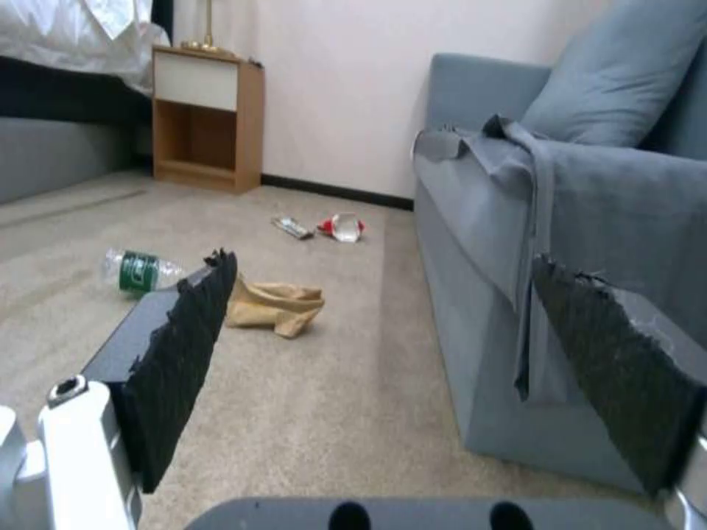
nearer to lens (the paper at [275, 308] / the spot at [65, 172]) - the paper at [275, 308]
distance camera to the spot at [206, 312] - 99 mm
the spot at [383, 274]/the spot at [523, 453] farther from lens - the spot at [383, 274]
